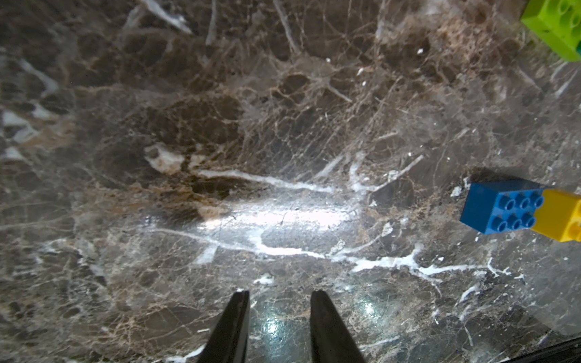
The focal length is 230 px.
Input: Tell me: the spot at pixel [468, 120] or the spot at pixel [8, 276], which is nearer the camera?
Output: the spot at pixel [8, 276]
Input: Say the depth of the spot at pixel [181, 64]. Give it in inches.
Output: approximately 3.8 inches
Input: What's the camera's distance to the spot at pixel [89, 263] in inches?
Output: approximately 4.4 inches
